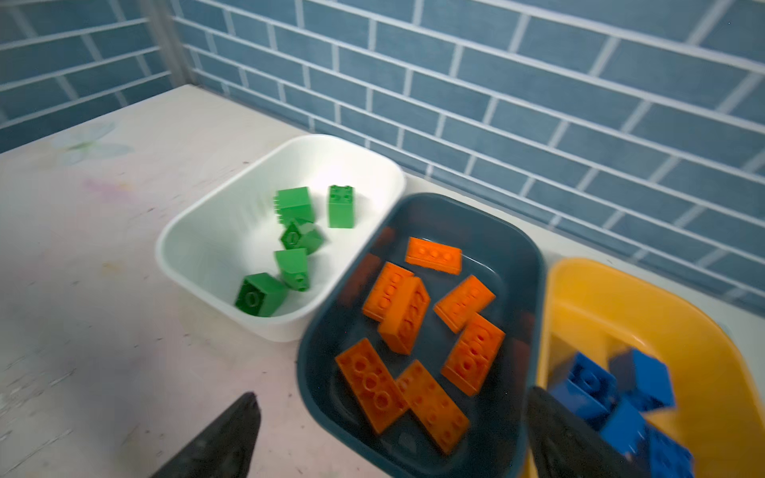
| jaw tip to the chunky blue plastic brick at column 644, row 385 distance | 28 centimetres |
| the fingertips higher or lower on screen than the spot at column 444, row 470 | higher |
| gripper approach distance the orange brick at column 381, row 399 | 8 centimetres |
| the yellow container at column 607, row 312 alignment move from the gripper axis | right 25 centimetres and down 11 centimetres |
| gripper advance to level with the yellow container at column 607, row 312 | 18 centimetres |
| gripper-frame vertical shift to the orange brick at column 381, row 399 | down 11 centimetres |
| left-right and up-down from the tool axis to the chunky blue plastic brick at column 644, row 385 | right 23 centimetres and down 12 centimetres |
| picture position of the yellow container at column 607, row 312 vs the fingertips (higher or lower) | higher |
